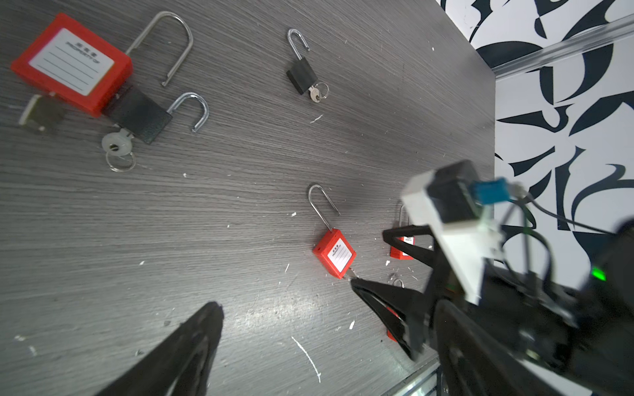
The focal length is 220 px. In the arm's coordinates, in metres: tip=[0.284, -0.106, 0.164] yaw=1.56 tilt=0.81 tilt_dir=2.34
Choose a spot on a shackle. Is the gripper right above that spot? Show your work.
Shackle: pixel (315, 186)
Where the gripper would land: (228, 254)
Gap right in the picture ≈ 0.102 m
Gap up in the picture ≈ 0.068 m
Picture right, in the arm's axes = (cos(yaw), sin(yaw)) = (cos(1.56), sin(1.56)) = (0.011, 1.000)
Picture up, in the arm's axes = (-sin(yaw), cos(yaw)) = (-1.000, 0.011)
Move = gap right · picture right + gap up · picture up = 0.102 · (0.011, 1.000) + 0.068 · (-1.000, 0.011) = (-0.067, 0.103) m
New position = tip + move = (0.284, -0.106) + (-0.067, 0.103) = (0.217, -0.003) m
Distance to move = √((-0.067)² + 0.103²) = 0.123 m
Lined up (within 0.02 m)? 0.123 ≥ 0.02, so no
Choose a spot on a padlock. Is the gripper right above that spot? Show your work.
Padlock: pixel (333, 250)
Where the gripper would land: (228, 254)
Gap right in the picture ≈ 0.116 m
Gap up in the picture ≈ -0.007 m
Picture right, in the arm's axes = (cos(yaw), sin(yaw)) = (cos(1.56), sin(1.56)) = (0.011, 1.000)
Picture up, in the arm's axes = (-sin(yaw), cos(yaw)) = (-1.000, 0.011)
Move = gap right · picture right + gap up · picture up = 0.116 · (0.011, 1.000) + (-0.007) · (-1.000, 0.011) = (0.008, 0.116) m
New position = tip + move = (0.284, -0.106) + (0.008, 0.116) = (0.292, 0.010) m
Distance to move = √(0.008² + 0.116²) = 0.116 m
Lined up (within 0.02 m)? 0.116 ≥ 0.02, so no
